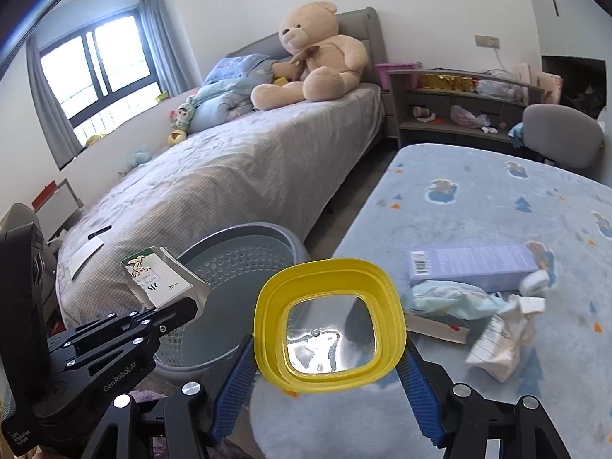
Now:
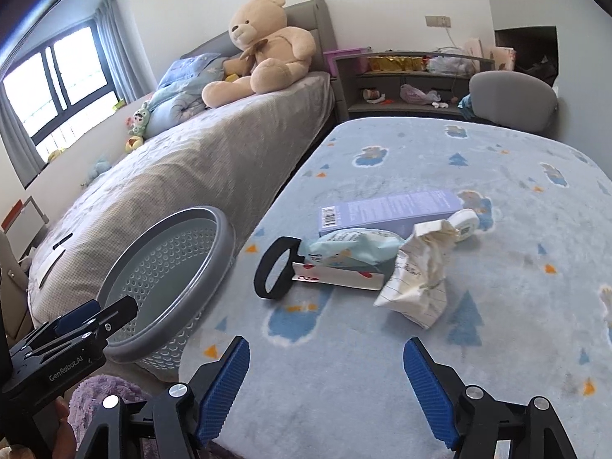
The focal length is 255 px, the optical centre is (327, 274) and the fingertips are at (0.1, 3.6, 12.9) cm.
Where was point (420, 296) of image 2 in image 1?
[510, 360]
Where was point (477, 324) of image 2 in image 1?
[539, 378]
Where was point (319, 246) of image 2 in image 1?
[424, 302]
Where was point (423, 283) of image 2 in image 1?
[512, 347]
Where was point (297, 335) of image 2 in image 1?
[386, 381]
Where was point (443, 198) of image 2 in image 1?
[520, 254]
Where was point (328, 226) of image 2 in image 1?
[420, 274]
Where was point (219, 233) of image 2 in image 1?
[298, 262]
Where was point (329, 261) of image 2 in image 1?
[425, 314]
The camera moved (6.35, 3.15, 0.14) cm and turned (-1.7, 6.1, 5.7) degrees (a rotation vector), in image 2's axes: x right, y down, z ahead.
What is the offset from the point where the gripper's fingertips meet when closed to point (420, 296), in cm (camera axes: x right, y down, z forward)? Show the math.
Same point in image 1: (510, 360)
Lens distortion: too large to triangulate
Depth by eye ≈ 15.8 cm
Right of the camera ≈ 6.0 cm
Down from the camera ≈ 1.4 cm
Offset = (right, down, depth) − fingertips = (6.0, 1.4, 15.8) − (0.1, 3.6, 12.9) = (5.9, -2.2, 2.9) cm
Between the fingers? no
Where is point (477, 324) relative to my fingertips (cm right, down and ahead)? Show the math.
Same point in image 1: (539, 378)
Lens distortion: too large to triangulate
Depth by eye ≈ 18.2 cm
Right of the camera ≈ 12.4 cm
Down from the camera ≈ 4.1 cm
Offset = (right, down, depth) − fingertips = (12.4, 4.1, 18.2) − (0.1, 3.6, 12.9) = (12.3, 0.5, 5.3) cm
Between the fingers? no
